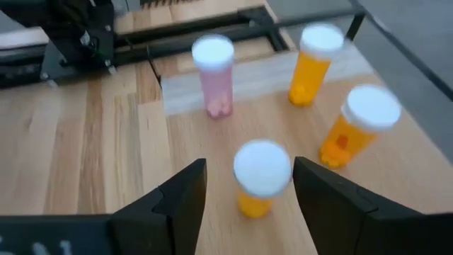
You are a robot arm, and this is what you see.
The side offset from the fingertips to the pink bottle @ x=214, y=74 works out to 21 mm left.
The gripper's remaining advance to be level with the pink bottle @ x=214, y=74 is 53 mm.
The gap between the jaw tips and the orange bottle @ x=260, y=177 is about 11 mm.
